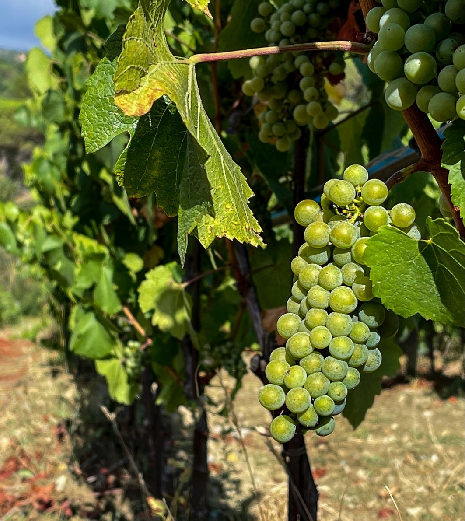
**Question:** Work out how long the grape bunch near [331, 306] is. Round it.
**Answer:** 16 cm

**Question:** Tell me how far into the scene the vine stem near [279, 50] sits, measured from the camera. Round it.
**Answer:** 48 cm

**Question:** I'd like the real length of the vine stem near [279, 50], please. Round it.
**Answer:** 11 cm

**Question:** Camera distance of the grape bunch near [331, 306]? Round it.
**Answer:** 47 cm

